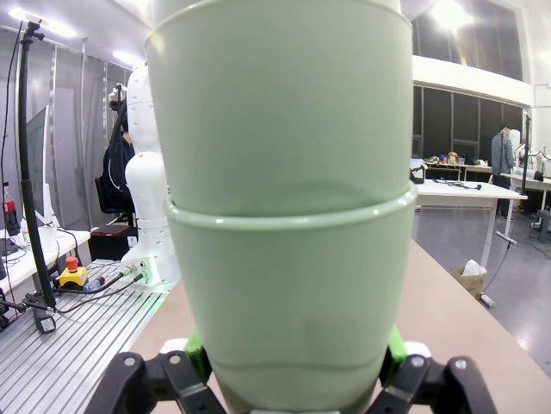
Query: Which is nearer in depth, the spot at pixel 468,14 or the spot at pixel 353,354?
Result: The spot at pixel 353,354
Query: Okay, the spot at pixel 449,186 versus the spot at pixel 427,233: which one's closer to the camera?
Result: The spot at pixel 449,186
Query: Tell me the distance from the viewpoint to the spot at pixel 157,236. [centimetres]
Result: 89 centimeters
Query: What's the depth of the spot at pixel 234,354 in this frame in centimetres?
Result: 8 centimeters
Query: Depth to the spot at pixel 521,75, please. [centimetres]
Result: 414 centimeters
